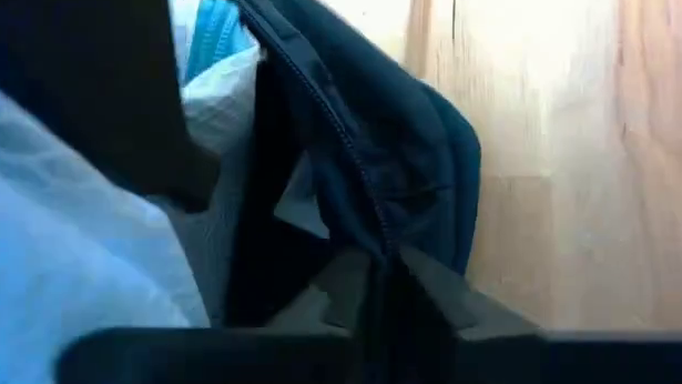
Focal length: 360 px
What's the camera's distance to pixel (x=304, y=114)? I need it in mm. Roughly is fine.
Answer:
Roughly 114 millimetres
From the camera's point of view, is pixel (x=461, y=288) more than 30 millimetres away?
Answer:
Yep
closest to cam between pixel (x=629, y=248) and pixel (x=457, y=53)?
Answer:
Pixel (x=629, y=248)
Identify whichever of pixel (x=444, y=26) and pixel (x=485, y=311) lies farther from the camera.
Answer:
Pixel (x=444, y=26)
depth from camera for pixel (x=431, y=122)
I need it in mm. Roughly is fine.
Answer:
Roughly 110 millimetres
How far apart, point to point, are pixel (x=457, y=53) and pixel (x=304, y=114)? I need it in mm. Roughly is fine.
Answer:
Roughly 67 millimetres
How far apart, point to point, are pixel (x=461, y=288) and pixel (x=444, y=26)? I need it in mm. Roughly is fine.
Answer:
Roughly 112 millimetres
